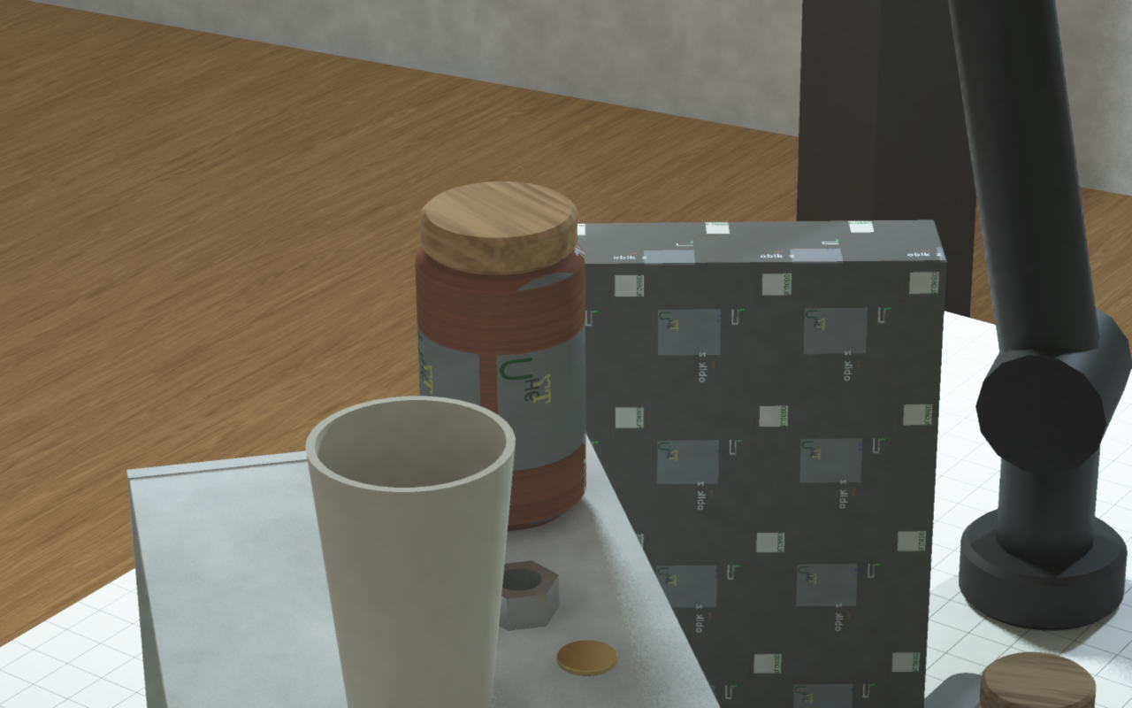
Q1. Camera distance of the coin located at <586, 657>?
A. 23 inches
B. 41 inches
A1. B

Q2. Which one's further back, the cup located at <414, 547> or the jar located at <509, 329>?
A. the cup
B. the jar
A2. B

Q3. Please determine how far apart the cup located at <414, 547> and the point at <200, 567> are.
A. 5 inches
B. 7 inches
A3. B

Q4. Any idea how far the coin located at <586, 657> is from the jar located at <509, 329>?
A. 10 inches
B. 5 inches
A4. B

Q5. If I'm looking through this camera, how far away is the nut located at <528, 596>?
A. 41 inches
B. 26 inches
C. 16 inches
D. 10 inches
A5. A

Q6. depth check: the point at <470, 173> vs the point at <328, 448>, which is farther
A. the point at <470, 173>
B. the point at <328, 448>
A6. A

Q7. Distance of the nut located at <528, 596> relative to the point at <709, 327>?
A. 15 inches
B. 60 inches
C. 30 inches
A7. A

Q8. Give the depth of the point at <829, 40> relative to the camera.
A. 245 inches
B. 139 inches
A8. B

